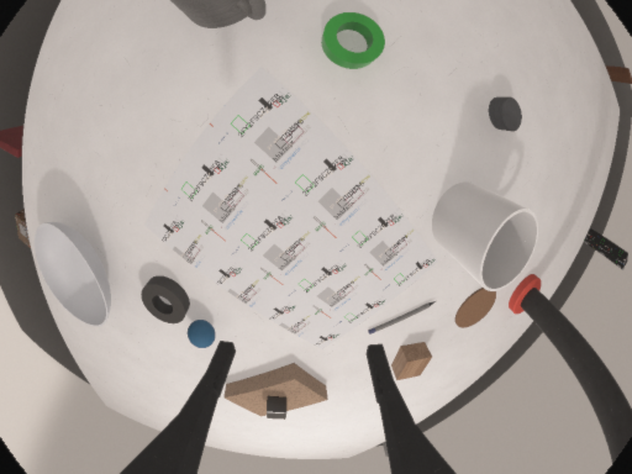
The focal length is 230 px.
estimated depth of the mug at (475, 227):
0.174 m
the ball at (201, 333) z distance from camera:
0.252 m
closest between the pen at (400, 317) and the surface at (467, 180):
the surface at (467, 180)
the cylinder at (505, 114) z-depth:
0.169 m
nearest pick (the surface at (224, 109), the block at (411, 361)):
the surface at (224, 109)
